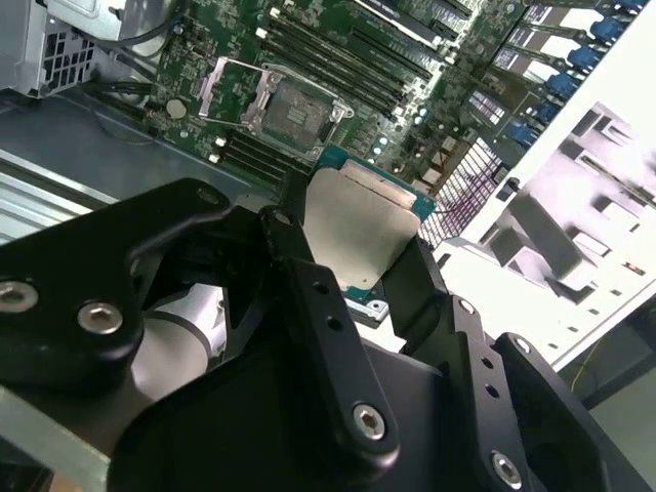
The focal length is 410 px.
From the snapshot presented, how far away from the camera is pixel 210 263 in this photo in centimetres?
10.6

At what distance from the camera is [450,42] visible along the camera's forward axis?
384 mm

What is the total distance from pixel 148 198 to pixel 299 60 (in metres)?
0.344

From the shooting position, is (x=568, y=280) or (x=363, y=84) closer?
(x=568, y=280)

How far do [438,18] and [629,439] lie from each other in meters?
2.130

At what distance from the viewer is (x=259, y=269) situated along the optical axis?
107mm

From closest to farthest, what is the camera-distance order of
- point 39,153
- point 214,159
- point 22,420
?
point 22,420 < point 39,153 < point 214,159

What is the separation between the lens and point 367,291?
6.50 inches

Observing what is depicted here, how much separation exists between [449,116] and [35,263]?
0.420 metres

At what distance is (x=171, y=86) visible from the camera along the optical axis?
0.412m

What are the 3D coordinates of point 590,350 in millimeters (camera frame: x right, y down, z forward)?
(1145, 464, 1740)

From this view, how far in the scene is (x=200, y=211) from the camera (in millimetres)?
99

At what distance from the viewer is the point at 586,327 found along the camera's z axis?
596mm

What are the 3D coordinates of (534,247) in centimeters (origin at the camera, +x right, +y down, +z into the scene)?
(24.9, 0.5, 48.4)

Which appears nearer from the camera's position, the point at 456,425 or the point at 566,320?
the point at 456,425

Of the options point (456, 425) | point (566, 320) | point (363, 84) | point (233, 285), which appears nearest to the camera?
point (456, 425)

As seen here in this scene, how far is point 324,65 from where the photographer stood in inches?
15.61

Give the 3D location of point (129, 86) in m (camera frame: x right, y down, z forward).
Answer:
(-0.206, -0.164, 0.421)

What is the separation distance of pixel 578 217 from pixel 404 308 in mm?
450

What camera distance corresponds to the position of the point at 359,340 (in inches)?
3.11

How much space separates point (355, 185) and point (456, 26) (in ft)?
1.041

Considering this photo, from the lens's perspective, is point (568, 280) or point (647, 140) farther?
point (647, 140)
